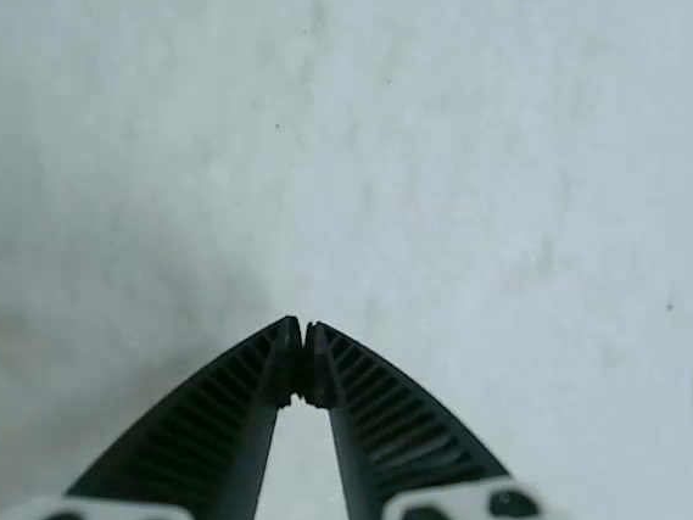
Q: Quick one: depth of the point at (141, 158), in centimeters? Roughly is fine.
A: That's 15 centimeters.
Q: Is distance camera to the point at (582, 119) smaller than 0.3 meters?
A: yep
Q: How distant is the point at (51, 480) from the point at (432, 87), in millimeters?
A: They're about 158 millimeters apart.
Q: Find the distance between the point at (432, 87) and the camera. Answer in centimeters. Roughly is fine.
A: It's 18 centimeters away.
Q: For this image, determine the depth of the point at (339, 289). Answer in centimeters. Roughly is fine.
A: The camera is 17 centimeters from the point at (339, 289).
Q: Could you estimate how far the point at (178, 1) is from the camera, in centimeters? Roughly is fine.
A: It's about 15 centimeters away.
